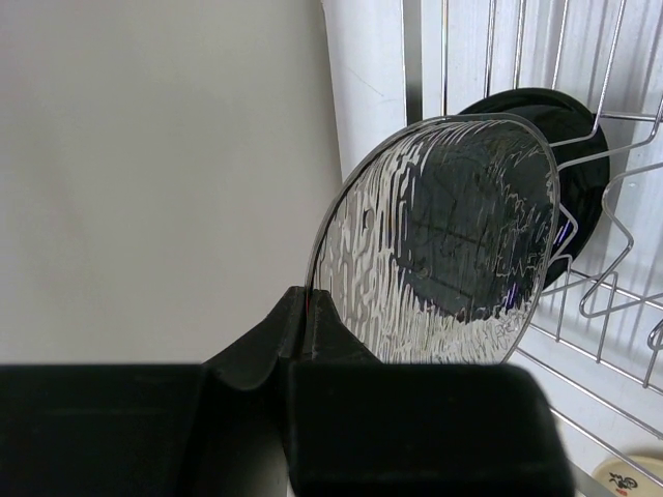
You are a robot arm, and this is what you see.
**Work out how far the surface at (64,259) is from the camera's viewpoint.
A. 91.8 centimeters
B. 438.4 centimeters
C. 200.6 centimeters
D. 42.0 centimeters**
D. 42.0 centimeters

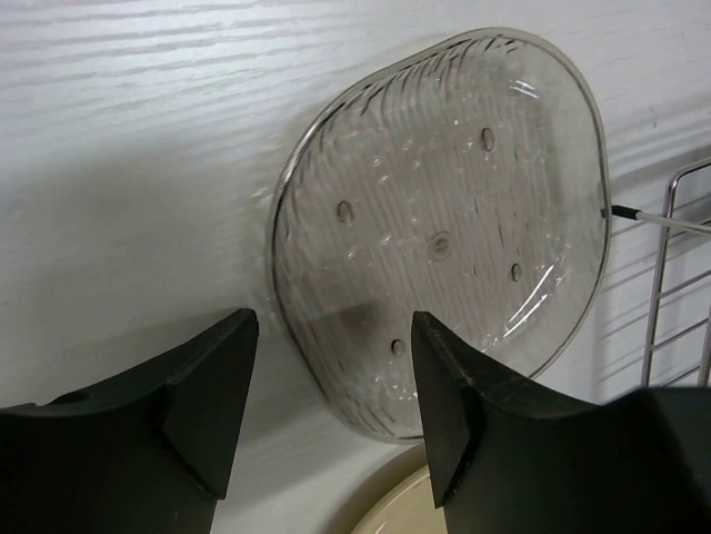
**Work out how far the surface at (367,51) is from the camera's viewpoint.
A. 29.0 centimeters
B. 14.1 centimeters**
B. 14.1 centimeters

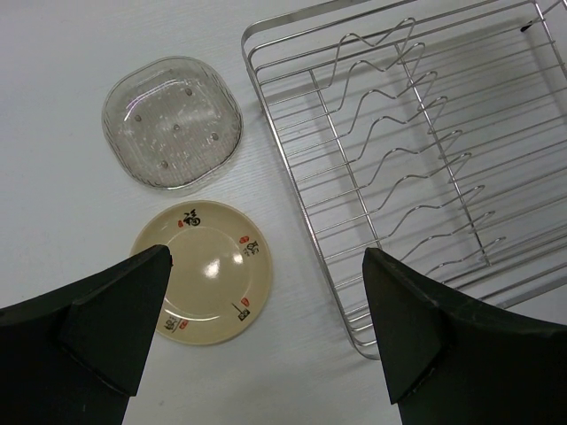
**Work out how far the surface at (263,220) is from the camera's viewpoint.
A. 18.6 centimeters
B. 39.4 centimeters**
B. 39.4 centimeters

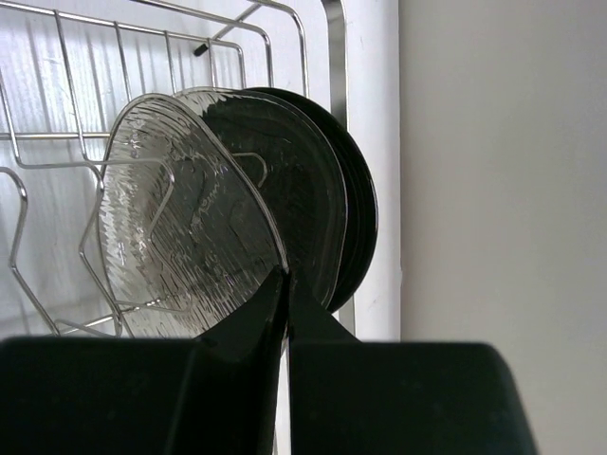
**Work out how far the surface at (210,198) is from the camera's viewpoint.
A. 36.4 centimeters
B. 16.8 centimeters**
B. 16.8 centimeters

